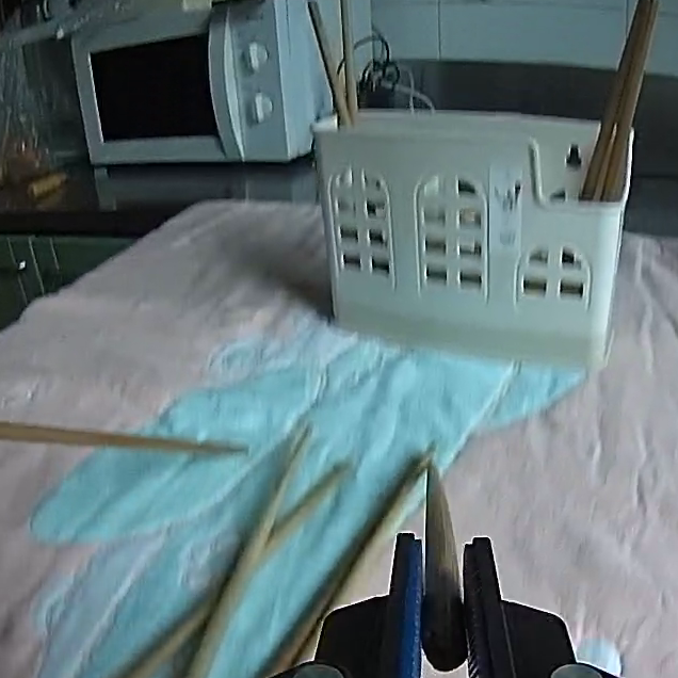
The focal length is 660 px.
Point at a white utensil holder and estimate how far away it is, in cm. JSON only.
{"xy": [463, 236], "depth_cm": 38.1}
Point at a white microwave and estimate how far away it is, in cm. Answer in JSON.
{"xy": [190, 77], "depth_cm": 84.9}
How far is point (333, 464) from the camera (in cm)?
33.7
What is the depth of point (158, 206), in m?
0.80
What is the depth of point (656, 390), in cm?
38.3
